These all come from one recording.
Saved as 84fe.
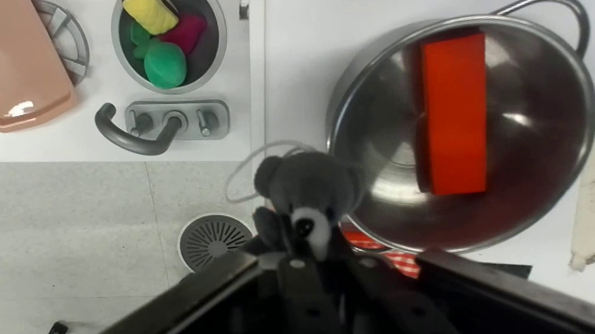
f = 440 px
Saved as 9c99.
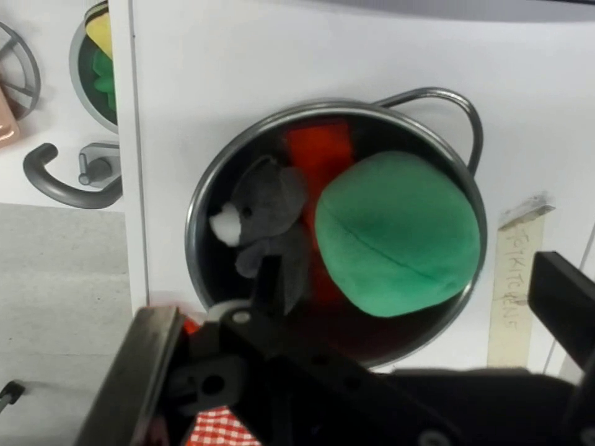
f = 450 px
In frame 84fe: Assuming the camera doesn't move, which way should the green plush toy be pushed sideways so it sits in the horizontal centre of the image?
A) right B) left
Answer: A
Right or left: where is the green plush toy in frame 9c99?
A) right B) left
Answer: A
